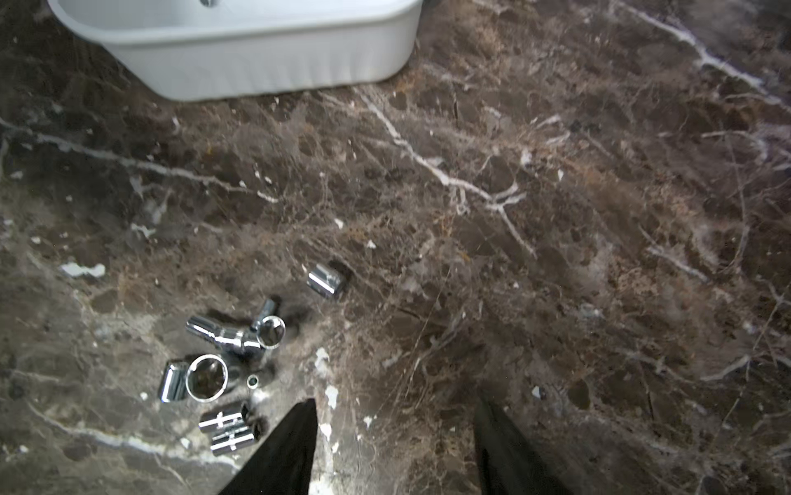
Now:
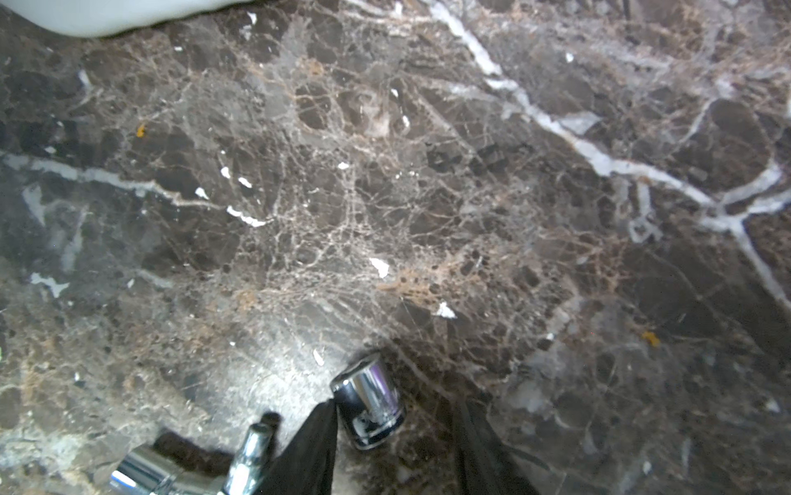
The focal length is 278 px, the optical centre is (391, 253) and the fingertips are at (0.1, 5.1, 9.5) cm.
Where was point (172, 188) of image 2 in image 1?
[225, 180]
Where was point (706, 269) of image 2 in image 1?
[488, 226]
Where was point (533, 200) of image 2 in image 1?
[414, 194]
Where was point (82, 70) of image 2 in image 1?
[174, 117]
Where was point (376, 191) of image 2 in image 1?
[338, 187]
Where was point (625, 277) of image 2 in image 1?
[454, 229]
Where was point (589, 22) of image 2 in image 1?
[440, 119]
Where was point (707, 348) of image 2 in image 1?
[489, 260]
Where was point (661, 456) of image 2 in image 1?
[470, 309]
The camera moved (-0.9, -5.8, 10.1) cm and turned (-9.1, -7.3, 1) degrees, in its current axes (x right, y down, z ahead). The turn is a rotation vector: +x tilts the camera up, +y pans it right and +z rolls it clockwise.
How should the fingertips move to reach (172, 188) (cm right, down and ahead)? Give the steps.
Match in image 1: (225, 180)
Lens distortion: small
With the camera's turn undone = (225, 180) rotated by (9.1, 7.3, -1) degrees = (261, 140)
Disparity in x = 261 − 172 = 89 px
Pixels from centre = 261 − 391 = -130 px
Depth = (focal length × move right − pixels from centre × move ahead) / disparity = (278 × (-0.9) − (-130) × 10.1) / 89 = (-250.2 − (-1313)) / 89 = 1062.8 / 89 = 11.9 cm
Right of the camera ≈ -9.4 cm
Down from the camera ≈ -2.6 cm
Offset = (right, down, depth) − fingertips = (-9.4, -2.6, 11.9) − (0.1, 5.1, 9.5) = (-9.5, -7.7, 2.4) cm
Between the fingers? no
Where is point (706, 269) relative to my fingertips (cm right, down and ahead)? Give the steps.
Match in image 1: (488, 226)
Lens distortion: small
With the camera's turn undone = (488, 226) rotated by (9.1, 7.3, -1) degrees = (533, 175)
Disparity in x = 533 − 706 = -173 px
Pixels from centre = 533 − 391 = 142 px
Depth = (focal length × move right − pixels from centre × move ahead) / disparity = (278 × (-0.9) − 142 × 10.1) / (-173) = (-250.2 − 1434.2) / (-173) = -1684.4 / (-173) = 9.7 cm
Right of the camera = (x − centre x) × depth / focal length = (706 − 391) × 9.7 / 278 = 11.0 cm
Down from the camera = (y − centre y) × depth / focal length = (269 − 253) × 9.7 / 278 = 0.6 cm
Offset = (right, down, depth) − fingertips = (11.0, 0.6, 9.7) − (0.1, 5.1, 9.5) = (10.9, -4.5, 0.2) cm
Between the fingers? no
